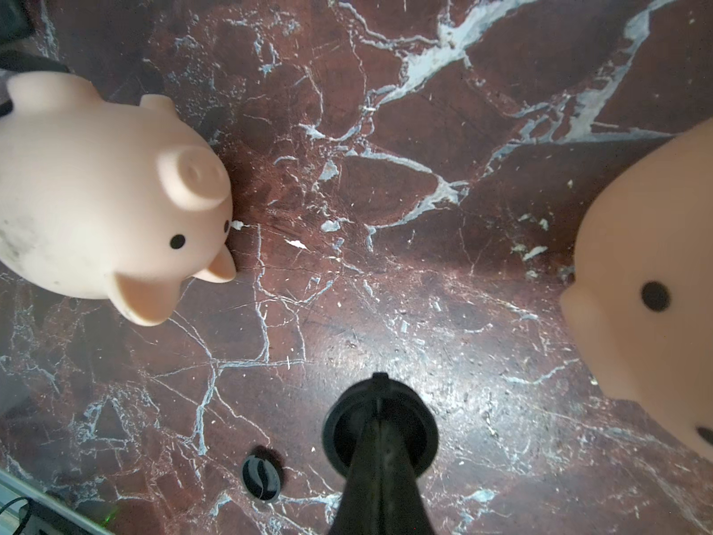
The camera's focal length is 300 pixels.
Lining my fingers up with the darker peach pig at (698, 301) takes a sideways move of 7.4 cm right.
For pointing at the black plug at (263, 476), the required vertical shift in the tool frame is down.
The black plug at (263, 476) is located 18.8 cm from the end effector's fingertips.
